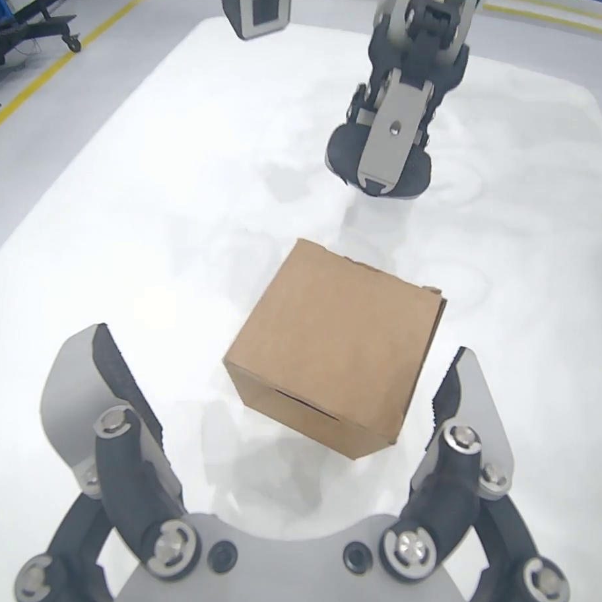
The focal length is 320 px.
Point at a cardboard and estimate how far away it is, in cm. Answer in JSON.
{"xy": [329, 352], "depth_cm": 14.1}
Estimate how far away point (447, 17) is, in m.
0.14
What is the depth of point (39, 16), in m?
1.99
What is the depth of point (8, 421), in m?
0.20
